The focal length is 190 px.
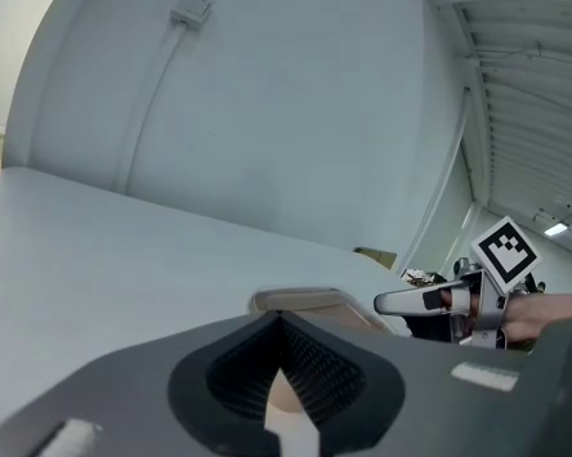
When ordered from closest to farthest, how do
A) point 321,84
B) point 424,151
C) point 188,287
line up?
point 188,287
point 321,84
point 424,151

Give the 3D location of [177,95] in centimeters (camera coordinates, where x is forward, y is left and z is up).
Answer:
(38.7, 27.5, 33.4)

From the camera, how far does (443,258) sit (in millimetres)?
3404

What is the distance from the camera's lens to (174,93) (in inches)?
15.01

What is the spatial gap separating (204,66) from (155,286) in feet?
1.724

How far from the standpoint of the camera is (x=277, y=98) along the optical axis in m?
0.517

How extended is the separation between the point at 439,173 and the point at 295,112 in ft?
4.979

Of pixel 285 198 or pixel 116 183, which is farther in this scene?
pixel 285 198

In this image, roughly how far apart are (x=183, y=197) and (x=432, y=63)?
5.173ft

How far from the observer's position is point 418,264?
2407mm

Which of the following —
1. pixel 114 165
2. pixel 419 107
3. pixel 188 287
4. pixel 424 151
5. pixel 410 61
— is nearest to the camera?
pixel 188 287

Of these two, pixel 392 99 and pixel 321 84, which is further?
pixel 392 99

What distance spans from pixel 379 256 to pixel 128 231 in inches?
52.10

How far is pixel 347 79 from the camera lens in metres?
0.597

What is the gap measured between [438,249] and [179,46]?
3853 millimetres

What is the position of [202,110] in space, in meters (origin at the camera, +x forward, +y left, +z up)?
(0.435, 0.219, 0.312)

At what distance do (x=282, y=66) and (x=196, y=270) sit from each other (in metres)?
0.607

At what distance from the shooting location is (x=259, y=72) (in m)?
0.457

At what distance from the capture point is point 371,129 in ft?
2.492

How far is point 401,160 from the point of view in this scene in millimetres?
970

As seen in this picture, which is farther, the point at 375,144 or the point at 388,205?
the point at 388,205

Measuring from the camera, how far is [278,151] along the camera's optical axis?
59.4 centimetres

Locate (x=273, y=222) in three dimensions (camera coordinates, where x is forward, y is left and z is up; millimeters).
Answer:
(700, 44, 23)
